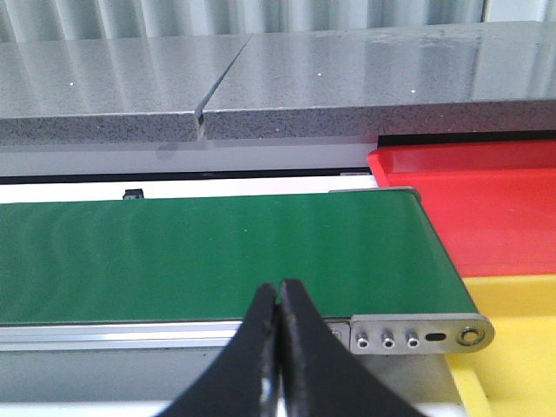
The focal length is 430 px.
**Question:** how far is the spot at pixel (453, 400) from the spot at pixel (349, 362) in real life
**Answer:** 24.0 centimeters

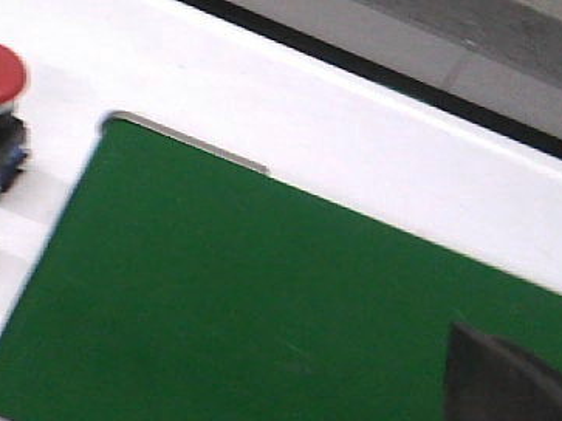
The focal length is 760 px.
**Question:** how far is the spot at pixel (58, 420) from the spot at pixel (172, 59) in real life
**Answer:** 28.2 centimeters

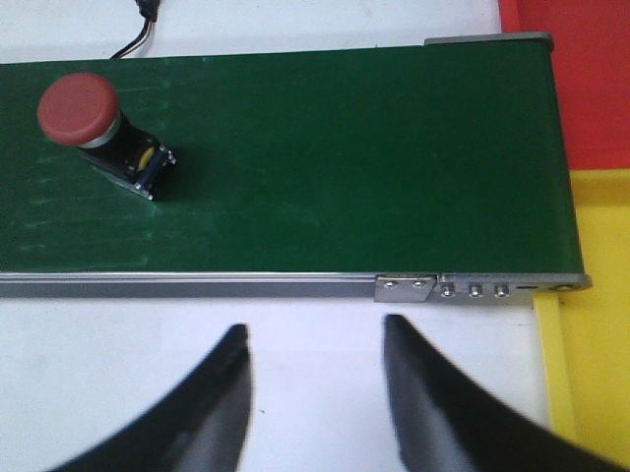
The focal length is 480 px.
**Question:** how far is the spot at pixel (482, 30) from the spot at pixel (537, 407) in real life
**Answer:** 28.4 centimeters

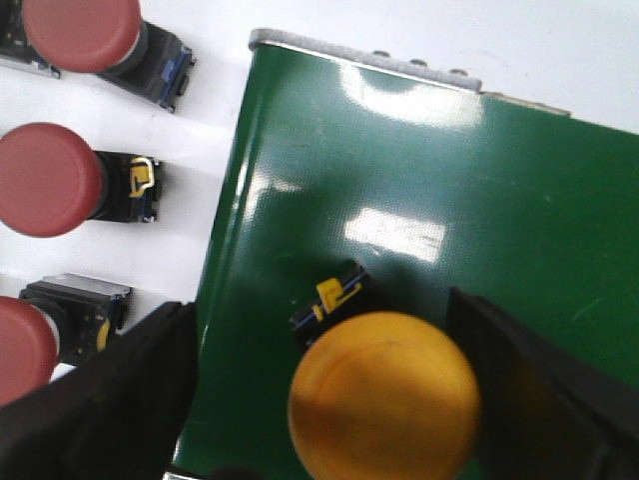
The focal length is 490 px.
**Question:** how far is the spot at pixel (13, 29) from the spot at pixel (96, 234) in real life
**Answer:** 9.3 centimeters

